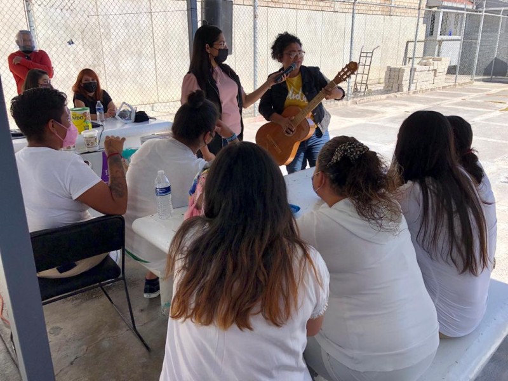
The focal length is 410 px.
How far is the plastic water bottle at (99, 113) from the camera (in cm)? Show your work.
Endpoints: (98, 100), (101, 123)
Real size ≈ 22.9 cm
Size in pixels = sqrt((101 - 98)^2 + (123 - 100)^2) = 23 px
Distance from the camera = focal length * real size / size in pixels = 410 * 22.9 / 23 = 408.2 cm
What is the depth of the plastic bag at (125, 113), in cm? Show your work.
Endpoints: (117, 108), (134, 117)
Real size ≈ 18.4 cm
Size in pixels = sqrt((134 - 117)^2 + (117 - 108)^2) = 19 px
Distance from the camera = focal length * real size / size in pixels = 410 * 18.4 / 19 = 397.1 cm
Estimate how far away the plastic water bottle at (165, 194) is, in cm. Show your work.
Endpoints: (162, 170), (165, 219)
Real size ≈ 23.2 cm
Size in pixels = sqrt((165 - 162)^2 + (219 - 170)^2) = 49 px
Distance from the camera = focal length * real size / size in pixels = 410 * 23.2 / 49 = 194.1 cm
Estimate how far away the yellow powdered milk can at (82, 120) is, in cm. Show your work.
Endpoints: (76, 107), (80, 134)
Real size ≈ 21.7 cm
Size in pixels = sqrt((80 - 76)^2 + (134 - 107)^2) = 27 px
Distance from the camera = focal length * real size / size in pixels = 410 * 21.7 / 27 = 329.5 cm
